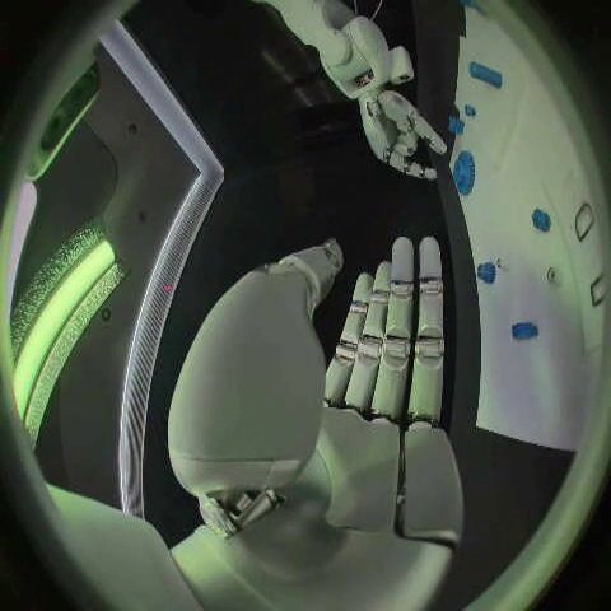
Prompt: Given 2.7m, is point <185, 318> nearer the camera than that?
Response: Yep.

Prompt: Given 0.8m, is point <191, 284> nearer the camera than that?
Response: Nope.

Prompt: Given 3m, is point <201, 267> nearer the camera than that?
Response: Yep.

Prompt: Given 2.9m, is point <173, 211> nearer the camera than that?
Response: Yep.

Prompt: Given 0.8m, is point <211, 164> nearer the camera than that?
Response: Nope.

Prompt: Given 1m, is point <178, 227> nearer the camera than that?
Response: Nope.

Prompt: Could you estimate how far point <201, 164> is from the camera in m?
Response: Around 1.48m.

